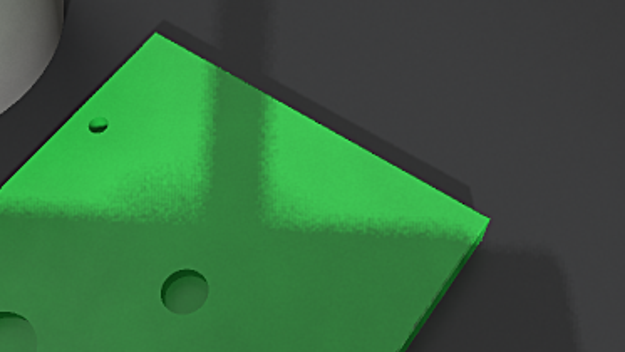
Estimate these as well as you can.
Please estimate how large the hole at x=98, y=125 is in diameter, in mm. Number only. 5
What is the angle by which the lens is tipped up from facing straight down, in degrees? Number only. 31
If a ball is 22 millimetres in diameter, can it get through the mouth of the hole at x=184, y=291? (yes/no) No
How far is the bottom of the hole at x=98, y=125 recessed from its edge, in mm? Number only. 5
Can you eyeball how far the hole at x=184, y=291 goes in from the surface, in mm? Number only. 4
